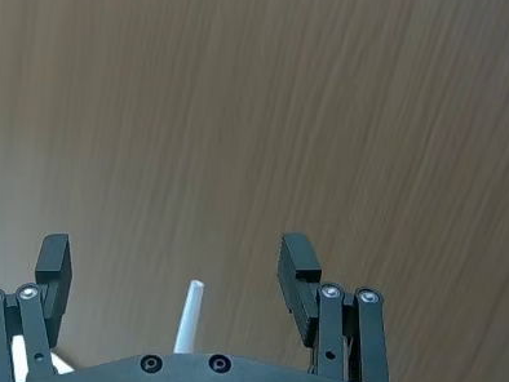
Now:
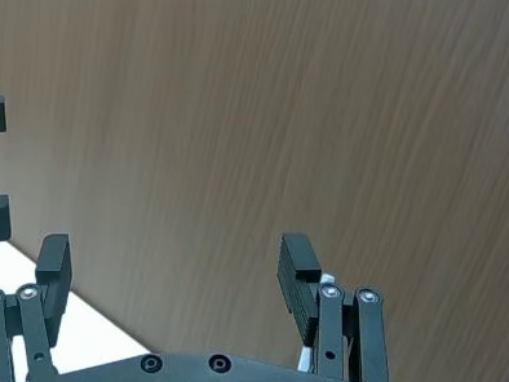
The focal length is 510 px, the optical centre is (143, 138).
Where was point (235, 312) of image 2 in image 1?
[142, 322]
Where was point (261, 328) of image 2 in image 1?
[167, 338]
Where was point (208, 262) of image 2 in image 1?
[114, 269]
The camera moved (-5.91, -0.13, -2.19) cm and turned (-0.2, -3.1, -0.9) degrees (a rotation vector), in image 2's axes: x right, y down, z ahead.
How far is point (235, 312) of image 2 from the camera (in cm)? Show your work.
In image 1: (142, 322)
Lens distortion: small
Corrected for the turn = (142, 322) rotated by (0.2, 3.1, 0.9) degrees = (167, 320)
Parallax in x = 167 - 235 = -68 px
Pixels from centre = 167 - 143 = 24 px
Depth = (focal length * move right - pixels from centre * move ahead) / parallax = (510 * (-5.91) - 24 * (-2.19)) / (-68) = (-3014.1 - (-52.56)) / (-68) = -2961.54 / (-68) = 43.6 cm
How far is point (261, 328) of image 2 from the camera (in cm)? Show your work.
In image 1: (167, 338)
Lens distortion: small
Corrected for the turn = (167, 338) rotated by (0.2, 3.1, 0.9) degrees = (192, 337)
Parallax in x = 192 - 261 = -69 px
Pixels from centre = 192 - 143 = 49 px
Depth = (focal length * move right - pixels from centre * move ahead) / parallax = (510 * (-5.91) - 49 * (-2.19)) / (-69) = (-3014.1 - (-107.31)) / (-69) = -2906.79 / (-69) = 42.1 cm
